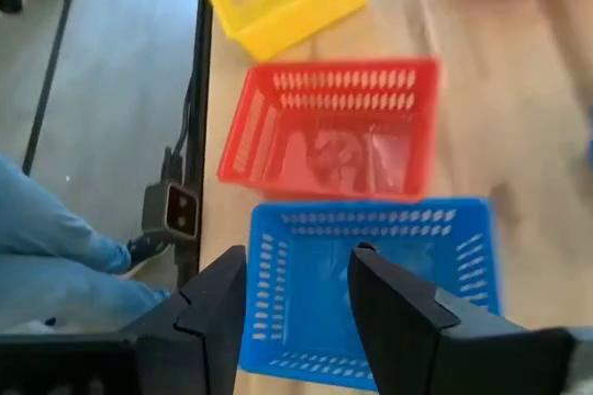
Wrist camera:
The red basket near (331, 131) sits 24 cm from the gripper's fingertips.
